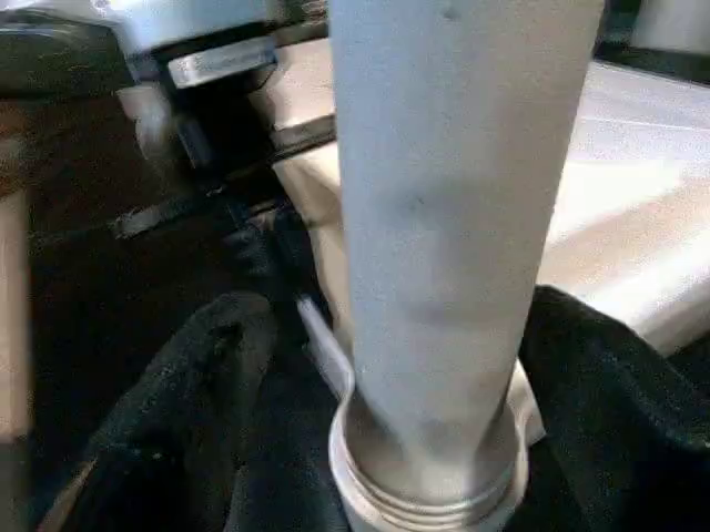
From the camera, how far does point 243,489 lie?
0.176 meters

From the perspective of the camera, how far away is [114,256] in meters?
0.314

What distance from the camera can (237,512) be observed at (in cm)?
16.9

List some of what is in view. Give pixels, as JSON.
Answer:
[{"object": "long round tapered white leg", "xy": [444, 221]}]

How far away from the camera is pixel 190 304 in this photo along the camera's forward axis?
0.885 ft

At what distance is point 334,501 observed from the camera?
171 millimetres
